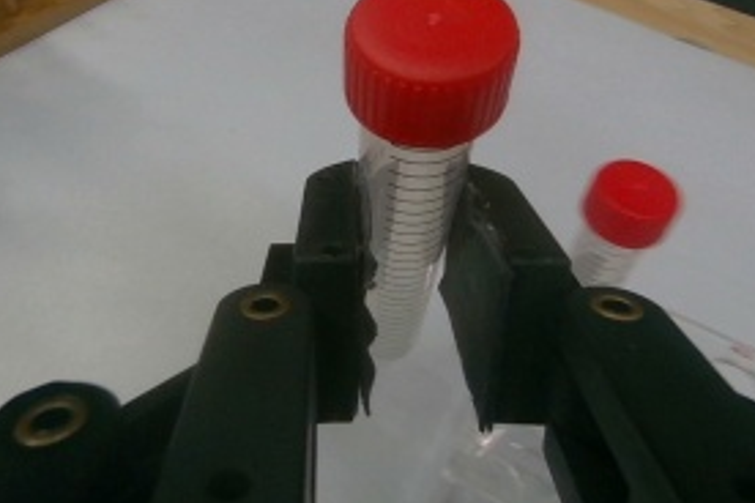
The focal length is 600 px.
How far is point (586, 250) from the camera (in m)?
0.154
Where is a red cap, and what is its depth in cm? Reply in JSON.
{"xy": [630, 198], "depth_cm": 13.9}
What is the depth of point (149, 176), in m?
0.303
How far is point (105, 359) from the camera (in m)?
0.241
